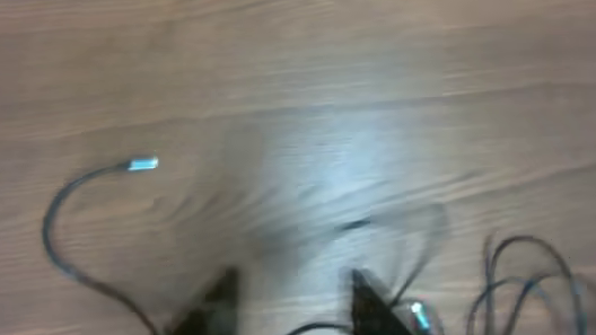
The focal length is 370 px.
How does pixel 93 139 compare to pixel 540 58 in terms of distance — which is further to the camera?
pixel 540 58

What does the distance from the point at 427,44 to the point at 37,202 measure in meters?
0.479

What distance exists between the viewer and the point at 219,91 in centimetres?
41.9

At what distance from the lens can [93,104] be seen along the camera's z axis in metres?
0.411

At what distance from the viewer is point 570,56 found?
44.4 centimetres

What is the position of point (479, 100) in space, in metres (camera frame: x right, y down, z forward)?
(0.216, -0.080, 0.433)

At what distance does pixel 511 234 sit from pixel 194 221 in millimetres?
358

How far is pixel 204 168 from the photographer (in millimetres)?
410

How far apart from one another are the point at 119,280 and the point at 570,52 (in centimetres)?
59.2

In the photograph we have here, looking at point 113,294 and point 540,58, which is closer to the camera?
point 113,294

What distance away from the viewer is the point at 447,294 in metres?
0.409

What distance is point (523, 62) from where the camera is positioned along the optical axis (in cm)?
44.0

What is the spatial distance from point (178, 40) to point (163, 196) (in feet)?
0.598

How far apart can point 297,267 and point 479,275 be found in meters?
0.204

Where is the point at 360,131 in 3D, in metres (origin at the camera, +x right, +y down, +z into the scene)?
(0.072, -0.042, 0.422)

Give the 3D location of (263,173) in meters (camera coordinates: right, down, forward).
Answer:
(-0.039, 0.006, 0.412)

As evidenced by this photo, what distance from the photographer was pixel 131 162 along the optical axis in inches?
16.00

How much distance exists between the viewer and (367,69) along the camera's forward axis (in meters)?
0.430

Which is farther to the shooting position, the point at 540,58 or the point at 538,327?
the point at 540,58

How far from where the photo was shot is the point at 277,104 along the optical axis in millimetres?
421

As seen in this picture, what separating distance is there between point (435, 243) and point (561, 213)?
0.156 meters
